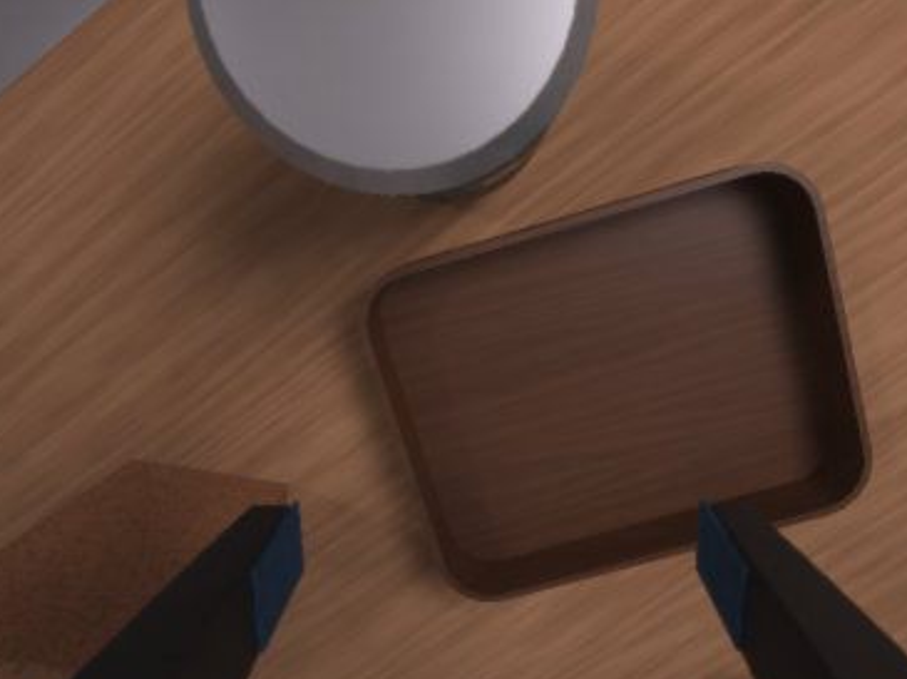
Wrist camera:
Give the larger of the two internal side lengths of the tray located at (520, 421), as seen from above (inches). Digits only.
5.8
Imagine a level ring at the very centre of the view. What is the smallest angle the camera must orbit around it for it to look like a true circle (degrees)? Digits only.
13
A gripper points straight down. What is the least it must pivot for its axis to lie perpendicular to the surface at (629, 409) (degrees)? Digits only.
0
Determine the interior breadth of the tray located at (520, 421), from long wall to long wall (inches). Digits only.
4.6
